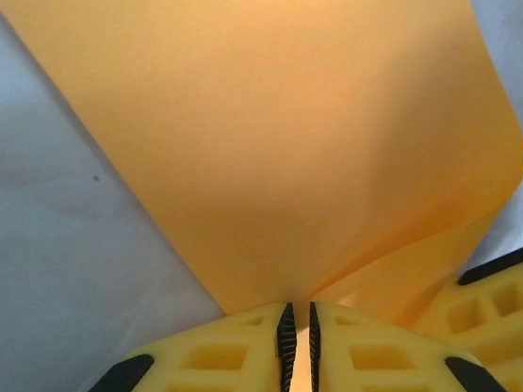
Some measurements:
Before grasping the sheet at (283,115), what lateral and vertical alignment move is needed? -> 3 mm left and 50 mm up should do it.
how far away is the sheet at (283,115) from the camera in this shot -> The depth is 80 mm.
